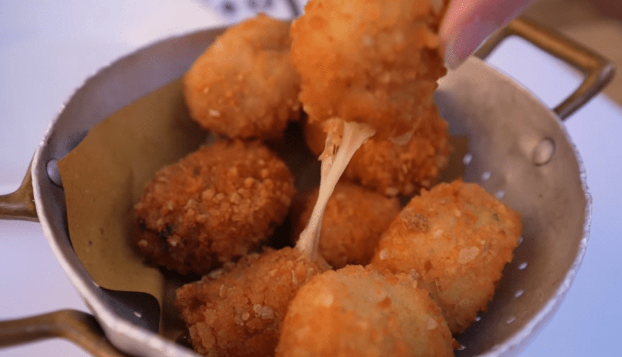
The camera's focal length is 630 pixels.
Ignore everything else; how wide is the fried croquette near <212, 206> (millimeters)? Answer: Side to side, the width of the fried croquette near <212, 206> is about 33 mm.
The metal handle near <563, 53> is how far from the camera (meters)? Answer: In camera coordinates, the metal handle near <563, 53> has a depth of 0.199 m.
